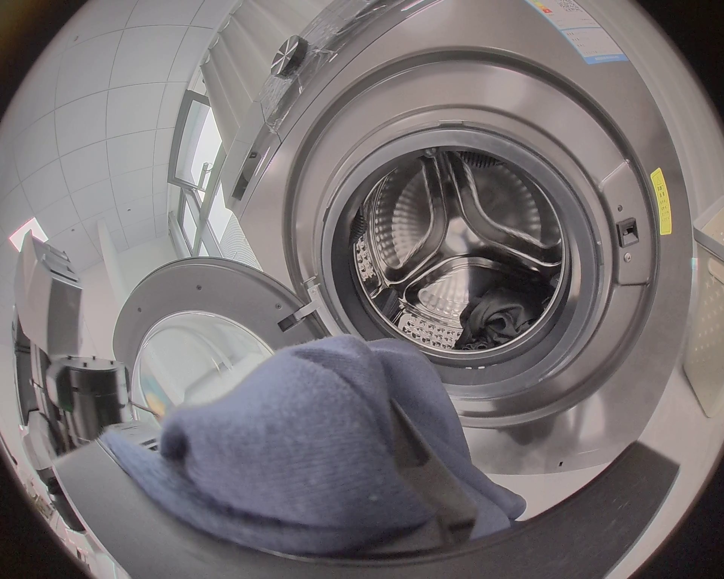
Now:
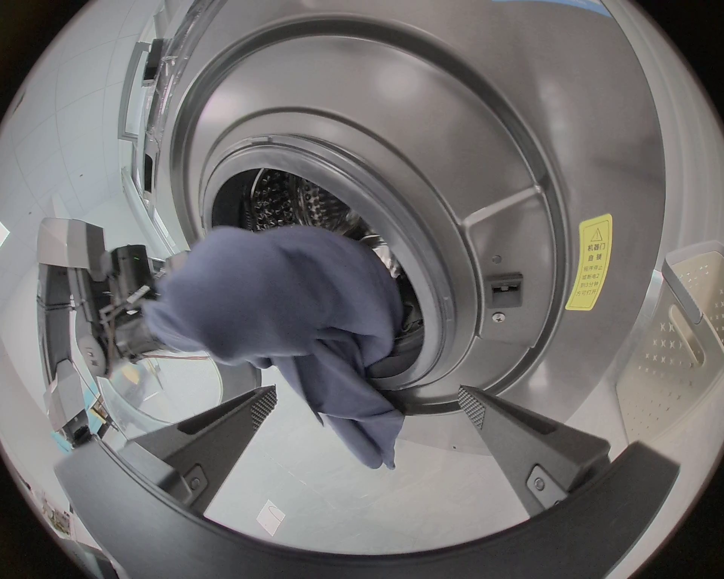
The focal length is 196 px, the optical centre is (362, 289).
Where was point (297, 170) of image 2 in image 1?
[489, 147]
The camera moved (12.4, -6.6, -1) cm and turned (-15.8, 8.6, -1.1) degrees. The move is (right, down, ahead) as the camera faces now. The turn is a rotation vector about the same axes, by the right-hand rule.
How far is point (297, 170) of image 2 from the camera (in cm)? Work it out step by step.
Same point in image 1: (489, 147)
Lens distortion: too large to triangulate
Depth by eye ≈ 10.4 cm
